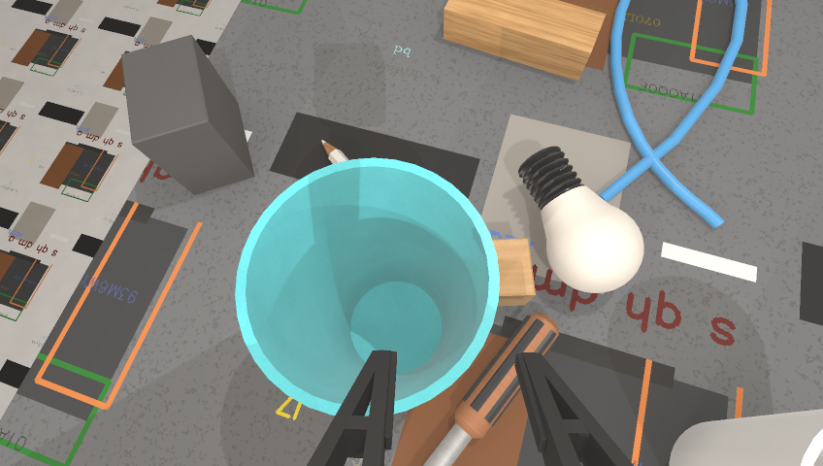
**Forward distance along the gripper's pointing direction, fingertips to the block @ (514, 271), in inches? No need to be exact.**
4 inches

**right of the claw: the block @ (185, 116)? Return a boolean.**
false

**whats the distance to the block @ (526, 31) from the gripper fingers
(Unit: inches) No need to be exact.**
9 inches

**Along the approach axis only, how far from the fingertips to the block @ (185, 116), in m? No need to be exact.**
0.13 metres

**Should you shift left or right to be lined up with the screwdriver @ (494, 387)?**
right

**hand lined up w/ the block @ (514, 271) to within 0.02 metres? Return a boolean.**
false

